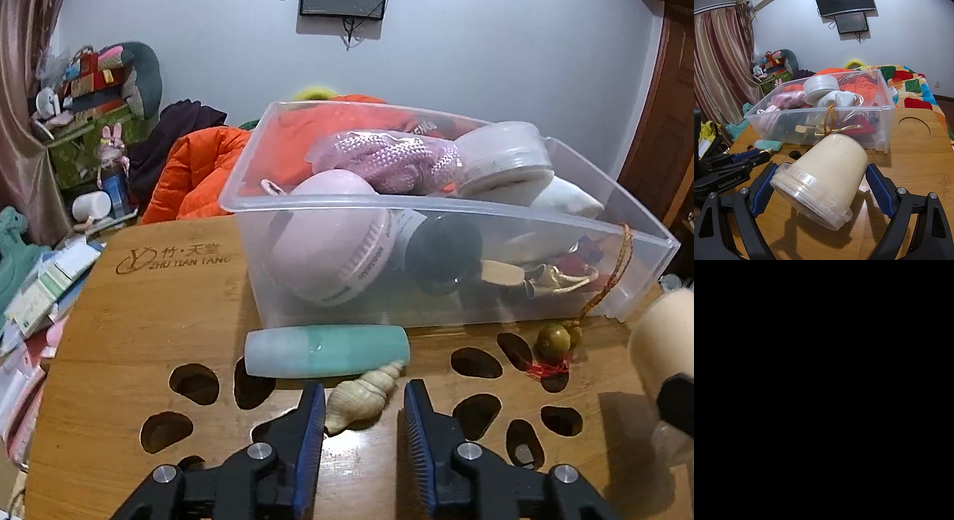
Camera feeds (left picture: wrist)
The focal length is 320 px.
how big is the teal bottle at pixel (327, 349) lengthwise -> 7.2 cm end to end.
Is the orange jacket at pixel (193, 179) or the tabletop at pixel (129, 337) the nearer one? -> Closer: the tabletop
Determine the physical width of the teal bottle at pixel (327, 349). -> About 2.2 cm across.
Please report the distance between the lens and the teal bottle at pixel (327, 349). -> That's 13.3 cm.
